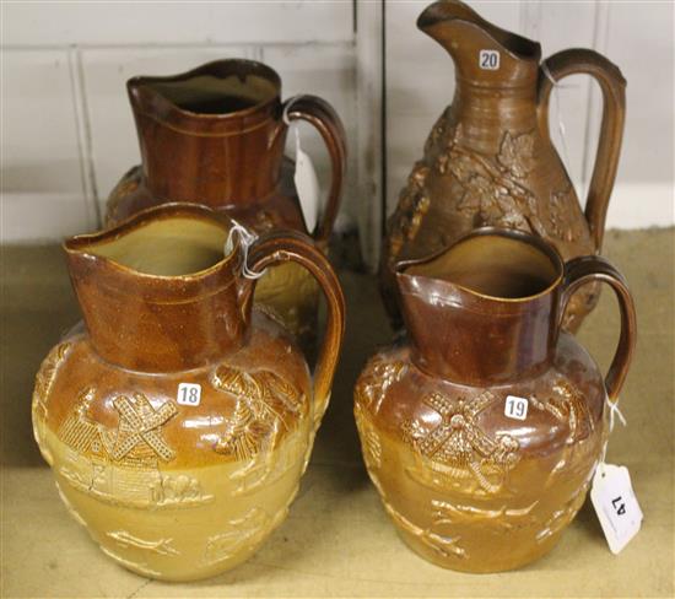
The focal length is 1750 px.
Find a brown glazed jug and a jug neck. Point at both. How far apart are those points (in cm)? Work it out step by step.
Brown glazed jug: at (181, 392), depth ≈ 90.4 cm
Jug neck: at (162, 300), depth ≈ 88.3 cm
Offset across the image ≈ 4.8 cm
Depth offset = 90.4 - 88.3 = 2.1 cm
Distance = √(offset across the image² + depth offset²) = √(4.8² + 2.1²) = 5.2 cm
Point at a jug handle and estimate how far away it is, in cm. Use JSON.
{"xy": [606, 127], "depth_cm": 107.5}
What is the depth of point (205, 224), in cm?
93.2
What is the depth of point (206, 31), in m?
1.212
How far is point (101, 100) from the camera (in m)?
1.241
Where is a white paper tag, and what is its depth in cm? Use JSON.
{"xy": [307, 185], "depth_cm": 106.5}
